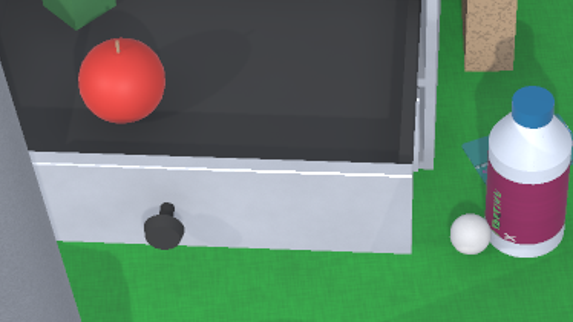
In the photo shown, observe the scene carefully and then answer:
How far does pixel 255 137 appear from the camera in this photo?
1542 mm

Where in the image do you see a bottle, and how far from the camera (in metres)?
(527, 177), 1.523 metres

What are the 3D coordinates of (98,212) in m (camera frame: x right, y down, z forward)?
(-0.129, 0.035, 1.456)

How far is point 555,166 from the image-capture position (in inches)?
59.87

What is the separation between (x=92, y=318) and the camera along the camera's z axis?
5.124 ft

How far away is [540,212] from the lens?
5.088 ft

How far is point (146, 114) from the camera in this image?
1538 millimetres

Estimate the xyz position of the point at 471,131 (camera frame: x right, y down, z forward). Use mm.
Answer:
(146, -24, 1679)

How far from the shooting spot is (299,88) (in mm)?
1575

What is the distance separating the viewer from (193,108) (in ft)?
5.13

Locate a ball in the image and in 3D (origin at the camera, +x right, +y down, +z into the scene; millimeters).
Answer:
[471,233], at (137, 54, 1569)

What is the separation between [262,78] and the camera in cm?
158.3
